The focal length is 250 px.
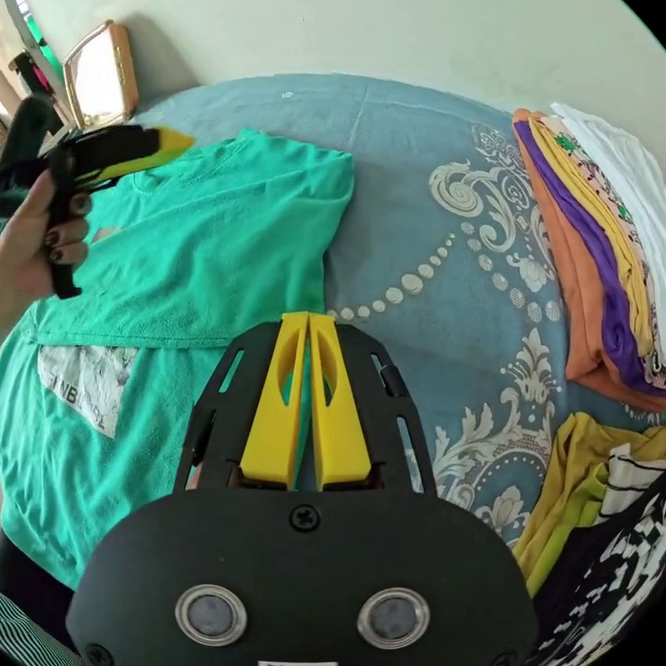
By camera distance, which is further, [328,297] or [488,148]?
[488,148]

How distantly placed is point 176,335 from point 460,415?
0.265 meters

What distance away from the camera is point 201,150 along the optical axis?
29.9 centimetres

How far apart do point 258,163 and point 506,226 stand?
314 millimetres

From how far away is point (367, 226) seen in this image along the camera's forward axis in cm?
24.5

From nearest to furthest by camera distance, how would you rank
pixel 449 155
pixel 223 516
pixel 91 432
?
1. pixel 223 516
2. pixel 91 432
3. pixel 449 155

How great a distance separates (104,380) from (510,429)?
403mm

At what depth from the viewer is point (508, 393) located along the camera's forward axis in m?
0.189

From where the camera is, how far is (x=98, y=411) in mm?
191

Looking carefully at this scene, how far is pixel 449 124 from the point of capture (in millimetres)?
297

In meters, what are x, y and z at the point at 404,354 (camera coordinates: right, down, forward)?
(0.059, 0.018, 0.206)

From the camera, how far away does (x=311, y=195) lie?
24.9 centimetres

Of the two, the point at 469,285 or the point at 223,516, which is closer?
the point at 223,516

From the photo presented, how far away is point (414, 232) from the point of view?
0.791ft

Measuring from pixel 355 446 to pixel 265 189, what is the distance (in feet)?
0.956

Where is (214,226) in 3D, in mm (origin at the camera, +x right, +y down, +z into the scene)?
(-134, -122, 253)

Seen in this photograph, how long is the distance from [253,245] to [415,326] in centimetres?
17.5

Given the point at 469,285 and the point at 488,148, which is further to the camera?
the point at 488,148

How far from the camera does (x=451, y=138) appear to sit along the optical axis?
0.287m

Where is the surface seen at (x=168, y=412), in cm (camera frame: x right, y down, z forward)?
(-14.8, 7.4, 19.3)

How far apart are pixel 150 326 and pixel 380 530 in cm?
26.7

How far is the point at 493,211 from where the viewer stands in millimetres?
246

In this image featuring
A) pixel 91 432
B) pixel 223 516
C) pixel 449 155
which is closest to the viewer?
pixel 223 516
